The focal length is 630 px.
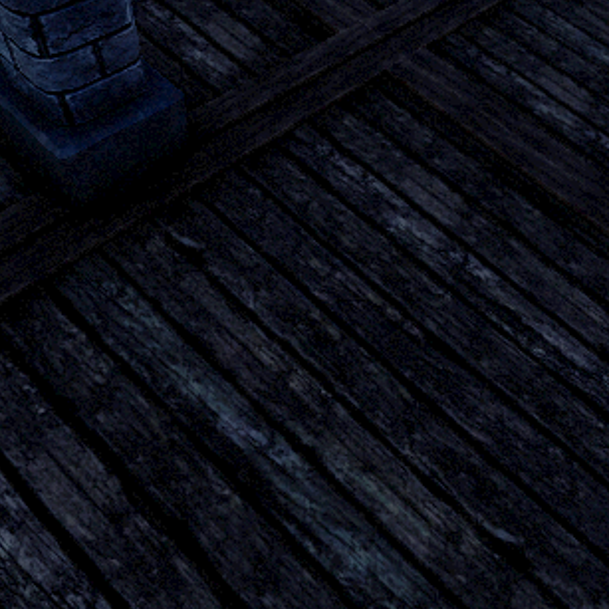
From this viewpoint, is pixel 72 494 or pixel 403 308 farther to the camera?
pixel 403 308

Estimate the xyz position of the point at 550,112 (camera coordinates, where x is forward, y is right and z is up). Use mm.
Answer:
(3201, 1331, 1036)

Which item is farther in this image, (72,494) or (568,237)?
(568,237)

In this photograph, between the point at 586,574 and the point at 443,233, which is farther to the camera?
the point at 443,233

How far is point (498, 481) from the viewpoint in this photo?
7.23 ft

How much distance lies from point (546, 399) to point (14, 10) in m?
2.21

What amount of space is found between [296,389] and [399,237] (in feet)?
2.74

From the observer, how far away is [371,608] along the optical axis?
6.57 ft

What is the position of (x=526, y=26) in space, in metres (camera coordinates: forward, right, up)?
(3.57, 1.34, 1.67)

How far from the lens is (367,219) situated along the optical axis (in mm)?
2783

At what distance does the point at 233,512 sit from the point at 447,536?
707 millimetres

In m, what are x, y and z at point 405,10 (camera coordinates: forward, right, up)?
(3.47, 0.59, 1.67)

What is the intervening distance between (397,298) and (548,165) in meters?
1.12

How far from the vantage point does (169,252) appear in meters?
2.63

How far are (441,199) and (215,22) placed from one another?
1547 millimetres

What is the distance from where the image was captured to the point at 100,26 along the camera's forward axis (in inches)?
86.0

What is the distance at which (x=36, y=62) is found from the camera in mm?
2172

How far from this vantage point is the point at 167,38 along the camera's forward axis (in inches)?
128

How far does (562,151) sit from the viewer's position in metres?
3.01

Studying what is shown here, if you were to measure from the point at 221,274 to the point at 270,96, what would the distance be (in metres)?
1.00

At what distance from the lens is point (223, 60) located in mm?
3203

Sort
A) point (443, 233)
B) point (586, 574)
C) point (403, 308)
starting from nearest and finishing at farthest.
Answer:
point (586, 574) < point (403, 308) < point (443, 233)

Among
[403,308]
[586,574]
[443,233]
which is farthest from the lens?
[443,233]
